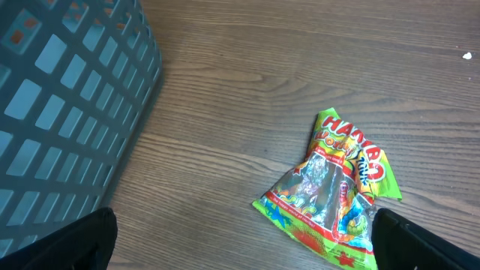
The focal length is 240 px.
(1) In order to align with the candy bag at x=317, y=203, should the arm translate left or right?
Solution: Right.
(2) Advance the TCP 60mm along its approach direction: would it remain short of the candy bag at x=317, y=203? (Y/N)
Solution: Y.
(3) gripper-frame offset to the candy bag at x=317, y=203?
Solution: 84mm right / 111mm down / 135mm forward.
